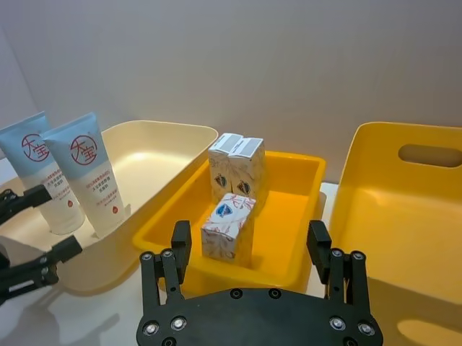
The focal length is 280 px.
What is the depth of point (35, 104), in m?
0.77
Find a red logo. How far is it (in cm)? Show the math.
Position in the image: (84, 148)
Edges: (73, 140), (93, 160)
Span in pixels = √((93 − 73)² + (160 − 140)²) = 28 px
Physical span ≈ 3.5 cm
Distance = focal length × physical span ÷ span in pixels = 280 × 3.5 ÷ 28 = 35.0 cm
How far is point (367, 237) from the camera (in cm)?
38.4
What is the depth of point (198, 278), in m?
0.29
